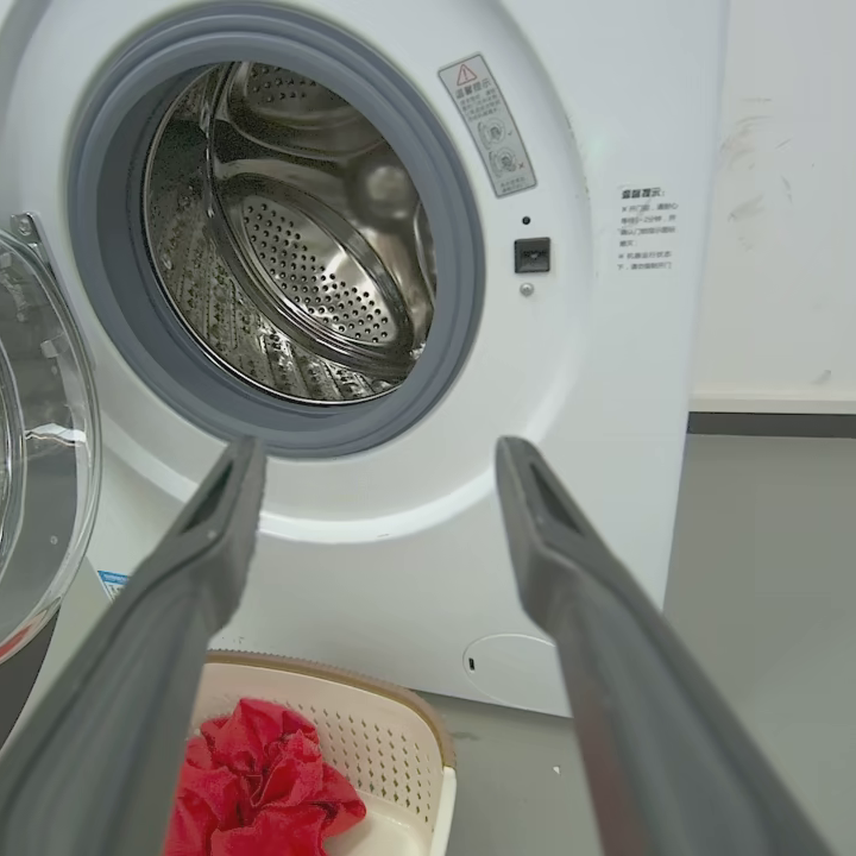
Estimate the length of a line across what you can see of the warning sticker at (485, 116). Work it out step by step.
Physical span ~ 8.2 cm
Edges: (459, 62), (521, 190)
Apparent span = sqrt((521 - 459)**2 + (190 - 62)**2) = 142 px
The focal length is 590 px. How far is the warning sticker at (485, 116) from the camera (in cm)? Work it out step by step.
Distance = focal length * physical span / apparent span = 590 * 8.2 / 142 = 34.1 cm
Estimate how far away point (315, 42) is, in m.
0.352
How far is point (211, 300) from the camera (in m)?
0.801
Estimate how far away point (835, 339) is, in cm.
85.6
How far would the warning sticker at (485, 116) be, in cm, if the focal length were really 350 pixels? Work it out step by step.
Distance = focal length * physical span / apparent span = 350 * 8.2 / 142 = 20.2 cm
